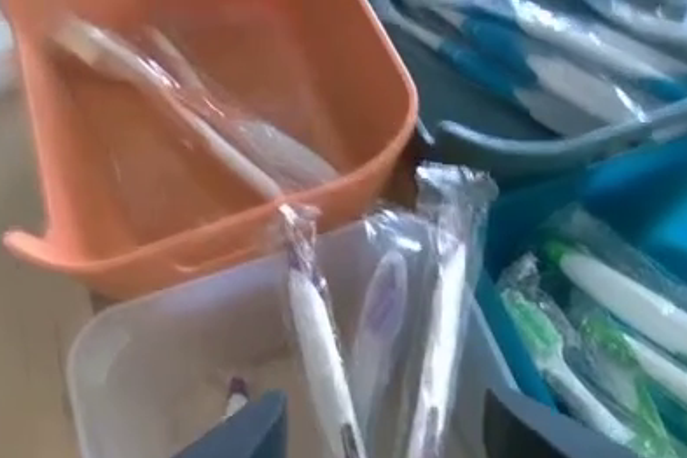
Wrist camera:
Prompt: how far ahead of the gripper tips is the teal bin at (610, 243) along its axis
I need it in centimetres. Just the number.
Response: 11

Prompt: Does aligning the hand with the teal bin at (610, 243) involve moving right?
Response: yes

